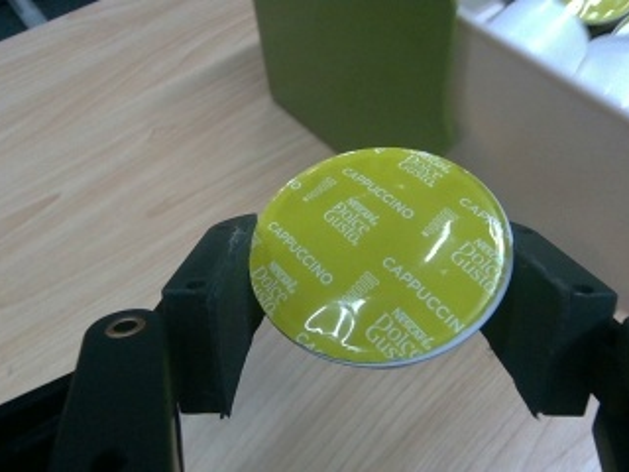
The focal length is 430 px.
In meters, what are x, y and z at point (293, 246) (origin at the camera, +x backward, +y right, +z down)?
(-0.094, -0.004, 0.002)

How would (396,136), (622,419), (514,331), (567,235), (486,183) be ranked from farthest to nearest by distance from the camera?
(396,136)
(486,183)
(567,235)
(514,331)
(622,419)

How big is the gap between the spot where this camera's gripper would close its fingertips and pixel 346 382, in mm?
101

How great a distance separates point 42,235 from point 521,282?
0.860ft

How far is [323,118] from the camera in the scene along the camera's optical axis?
10.07 inches

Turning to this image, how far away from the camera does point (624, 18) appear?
0.639ft

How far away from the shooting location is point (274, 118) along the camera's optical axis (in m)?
0.291

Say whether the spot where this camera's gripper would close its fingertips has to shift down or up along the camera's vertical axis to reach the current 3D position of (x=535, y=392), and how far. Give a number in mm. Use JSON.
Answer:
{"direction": "down", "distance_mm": 22}

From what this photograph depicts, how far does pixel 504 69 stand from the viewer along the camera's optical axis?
0.142 m

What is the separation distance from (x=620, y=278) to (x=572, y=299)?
112 mm

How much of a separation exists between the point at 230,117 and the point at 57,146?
11.7 cm

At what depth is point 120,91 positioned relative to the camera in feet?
1.044

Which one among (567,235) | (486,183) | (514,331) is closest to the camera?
(514,331)

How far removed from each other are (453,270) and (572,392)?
0.099ft

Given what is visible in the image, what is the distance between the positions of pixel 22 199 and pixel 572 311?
0.301m

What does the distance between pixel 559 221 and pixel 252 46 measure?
268mm

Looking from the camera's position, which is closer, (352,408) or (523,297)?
(523,297)

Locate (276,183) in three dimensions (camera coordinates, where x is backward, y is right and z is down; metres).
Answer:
(-0.260, -0.023, -0.032)

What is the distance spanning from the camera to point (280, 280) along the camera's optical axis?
0.091 metres

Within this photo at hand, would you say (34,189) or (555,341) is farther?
(34,189)

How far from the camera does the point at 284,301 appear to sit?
8.8cm

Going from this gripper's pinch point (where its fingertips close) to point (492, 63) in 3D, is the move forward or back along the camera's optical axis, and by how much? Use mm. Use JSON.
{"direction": "forward", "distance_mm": 32}

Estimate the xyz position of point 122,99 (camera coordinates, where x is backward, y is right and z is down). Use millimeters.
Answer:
(-313, -139, -99)

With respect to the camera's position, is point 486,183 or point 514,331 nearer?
point 514,331

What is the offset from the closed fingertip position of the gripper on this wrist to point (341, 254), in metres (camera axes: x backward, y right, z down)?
(0.023, -0.008, -0.004)

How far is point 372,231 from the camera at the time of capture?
9.2 centimetres

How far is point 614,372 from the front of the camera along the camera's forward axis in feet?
0.220
